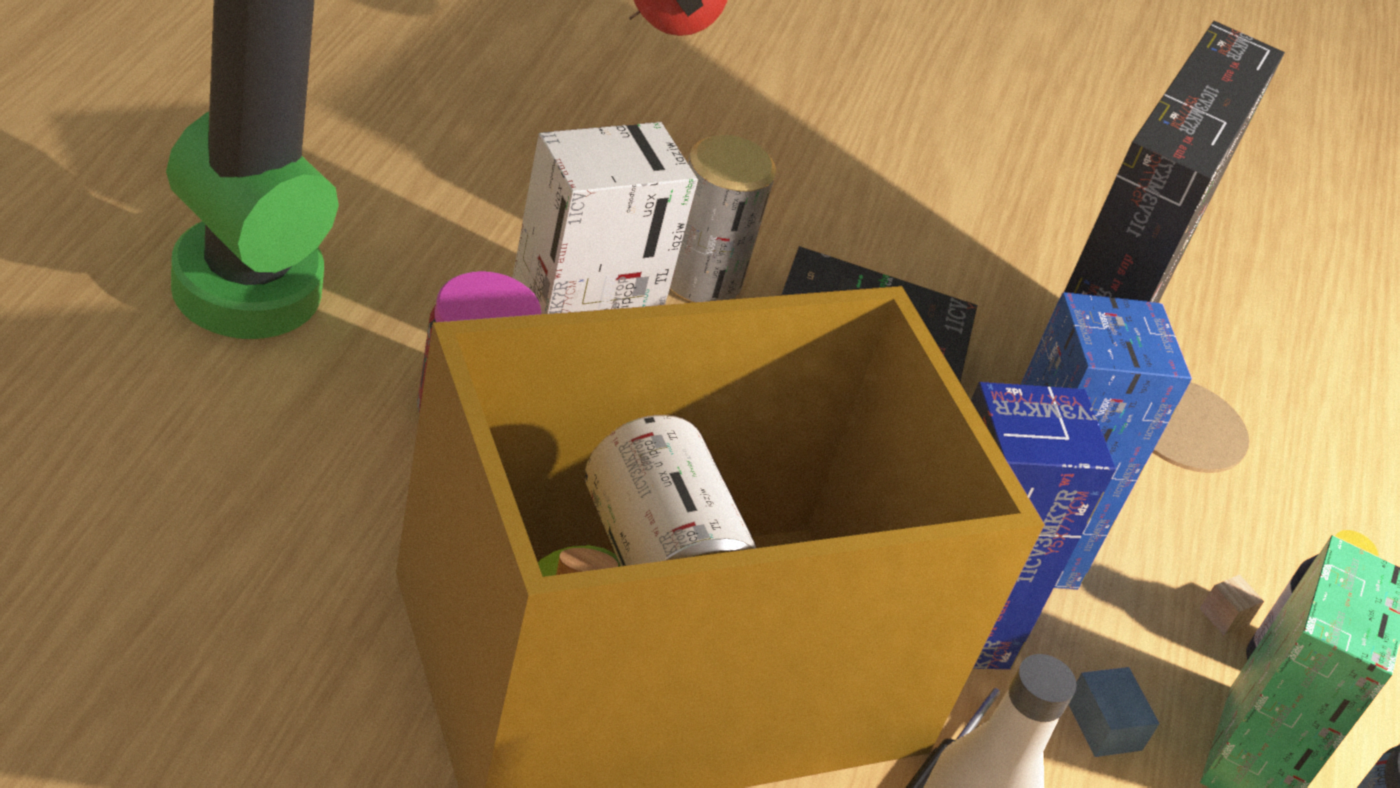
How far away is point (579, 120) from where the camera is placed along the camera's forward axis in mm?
1588

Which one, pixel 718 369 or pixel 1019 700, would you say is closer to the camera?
pixel 1019 700

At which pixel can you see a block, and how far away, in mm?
(1112, 712), 1193 mm

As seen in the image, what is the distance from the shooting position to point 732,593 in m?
0.974

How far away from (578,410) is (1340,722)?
19.71 inches

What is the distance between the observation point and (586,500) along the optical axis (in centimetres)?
118.6

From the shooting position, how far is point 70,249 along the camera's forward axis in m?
1.343

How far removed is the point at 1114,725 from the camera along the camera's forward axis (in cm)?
118.6

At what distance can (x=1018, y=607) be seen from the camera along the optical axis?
119.3cm

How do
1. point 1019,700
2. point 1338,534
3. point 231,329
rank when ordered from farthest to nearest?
point 231,329 → point 1338,534 → point 1019,700

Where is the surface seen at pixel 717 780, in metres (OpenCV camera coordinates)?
(0.011, 0.232, 1.110)

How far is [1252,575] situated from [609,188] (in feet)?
1.808

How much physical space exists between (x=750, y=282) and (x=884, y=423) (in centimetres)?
33.4

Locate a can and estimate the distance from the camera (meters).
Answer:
[722, 217], 1.382 meters

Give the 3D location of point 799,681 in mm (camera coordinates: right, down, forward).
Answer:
(57, 165, 1060)

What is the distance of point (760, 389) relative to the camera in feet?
3.822

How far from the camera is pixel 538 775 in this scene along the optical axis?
3.407ft

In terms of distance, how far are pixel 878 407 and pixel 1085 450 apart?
0.137 meters

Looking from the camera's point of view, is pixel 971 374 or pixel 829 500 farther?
pixel 971 374
